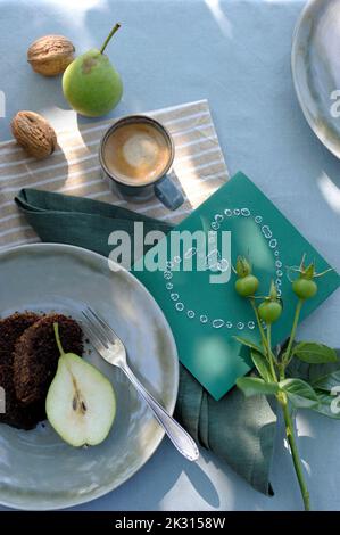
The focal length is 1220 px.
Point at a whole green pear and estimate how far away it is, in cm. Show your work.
Location: (92, 82)
Edge pixels: (88, 116), (116, 24)
Span in the image = sqrt((116 - 88)**2 + (116 - 24)**2) = 96 px
Real span ~ 9.3 cm
Depth = focal length * real span / span in the image = 1220 * 9.3 / 96 = 118.2 cm
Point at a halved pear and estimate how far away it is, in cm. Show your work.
Location: (80, 401)
Edge pixels: (57, 327), (91, 445)
Span in the image = sqrt((91 - 57)**2 + (445 - 327)**2) = 123 px
Real span ~ 11.6 cm
Depth = focal length * real span / span in the image = 1220 * 11.6 / 123 = 115.1 cm
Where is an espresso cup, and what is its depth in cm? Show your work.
Location: (140, 159)
Edge pixels: (117, 121), (171, 208)
Span in the image = sqrt((171 - 117)**2 + (208 - 121)**2) = 102 px
Real span ~ 10.1 cm
Depth = focal length * real span / span in the image = 1220 * 10.1 / 102 = 120.8 cm
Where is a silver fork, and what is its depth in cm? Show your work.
Location: (118, 360)
Edge pixels: (82, 310), (196, 459)
Span in the image = sqrt((196 - 82)**2 + (459 - 310)**2) = 188 px
Real span ~ 18.2 cm
Depth = focal length * real span / span in the image = 1220 * 18.2 / 188 = 118.1 cm
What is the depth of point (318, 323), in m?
1.22
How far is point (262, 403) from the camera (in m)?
1.20
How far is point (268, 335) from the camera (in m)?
1.17
